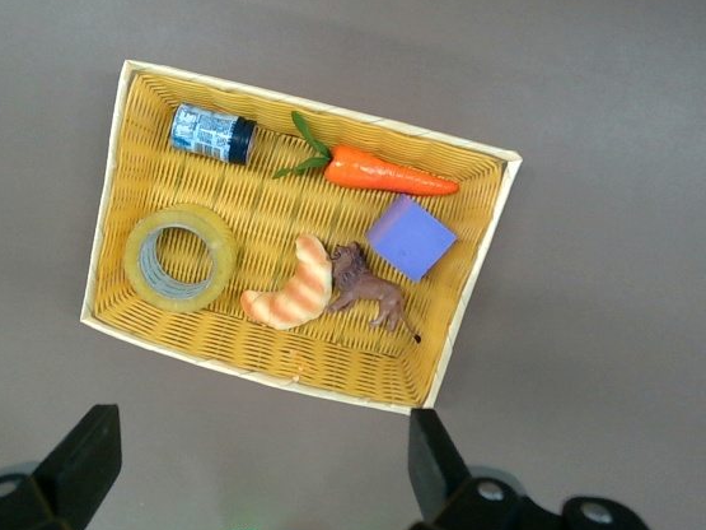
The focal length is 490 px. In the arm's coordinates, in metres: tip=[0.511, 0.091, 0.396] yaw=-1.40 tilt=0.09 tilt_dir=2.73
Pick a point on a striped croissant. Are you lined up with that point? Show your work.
Striped croissant: at (303, 298)
Going straight down, the gripper lands at: (306, 226)
Gap right in the picture ≈ -0.002 m
Gap up in the picture ≈ -0.073 m
Picture right, in the arm's axes = (cos(yaw), sin(yaw)) = (cos(-1.40), sin(-1.40)) = (0.170, -0.985)
Picture up, in the arm's axes = (-sin(yaw), cos(yaw)) = (0.985, 0.170)
Move = gap right × picture right + gap up × picture up = -0.002 × (0.170, -0.985) + (-0.073) × (0.985, 0.170) = (-0.072, -0.010) m
Target = tip + move = (0.511, 0.091) + (-0.072, -0.010) = (0.439, 0.081) m
Distance to move = √((-0.072)² + (-0.010)²) = 0.073 m
Lined up (within 0.02 m)? 0.073 ≥ 0.02, so no
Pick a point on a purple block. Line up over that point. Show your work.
Purple block: at (407, 237)
Going straight down, the gripper lands at: (306, 226)
Gap right in the picture ≈ 0.101 m
Gap up in the picture ≈ 0.000 m
Picture right, in the arm's axes = (cos(yaw), sin(yaw)) = (cos(-1.40), sin(-1.40)) = (0.170, -0.985)
Picture up, in the arm's axes = (-sin(yaw), cos(yaw)) = (0.985, 0.170)
Move = gap right × picture right + gap up × picture up = 0.101 × (0.170, -0.985) + 0.000 × (0.985, 0.170) = (0.017, -0.099) m
Target = tip + move = (0.511, 0.091) + (0.017, -0.099) = (0.528, -0.008) m
Distance to move = √(0.017² + (-0.099)²) = 0.100 m
Lined up before the move (within 0.02 m)? 0.100 ≥ 0.02, so no
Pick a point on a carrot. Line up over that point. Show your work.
Carrot: at (351, 167)
Going straight down, the gripper lands at: (306, 226)
Gap right in the picture ≈ 0.048 m
Gap up in the picture ≈ 0.067 m
Picture right, in the arm's axes = (cos(yaw), sin(yaw)) = (cos(-1.40), sin(-1.40)) = (0.170, -0.985)
Picture up, in the arm's axes = (-sin(yaw), cos(yaw)) = (0.985, 0.170)
Move = gap right × picture right + gap up × picture up = 0.048 × (0.170, -0.985) + 0.067 × (0.985, 0.170) = (0.074, -0.036) m
Target = tip + move = (0.511, 0.091) + (0.074, -0.036) = (0.585, 0.055) m
Distance to move = √(0.074² + (-0.036)²) = 0.082 m
Lined up before the move (within 0.02 m)? 0.082 ≥ 0.02, so no
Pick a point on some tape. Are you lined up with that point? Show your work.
Tape: at (164, 292)
Going straight down, the gripper lands at: (306, 226)
Gap right in the picture ≈ -0.151 m
Gap up in the picture ≈ -0.063 m
Picture right, in the arm's axes = (cos(yaw), sin(yaw)) = (cos(-1.40), sin(-1.40)) = (0.170, -0.985)
Picture up, in the arm's axes = (-sin(yaw), cos(yaw)) = (0.985, 0.170)
Move = gap right × picture right + gap up × picture up = -0.151 × (0.170, -0.985) + (-0.063) × (0.985, 0.170) = (-0.088, 0.138) m
Target = tip + move = (0.511, 0.091) + (-0.088, 0.138) = (0.423, 0.229) m
Distance to move = √((-0.088)² + 0.138²) = 0.164 m
Lined up (within 0.02 m)? 0.164 ≥ 0.02, so no
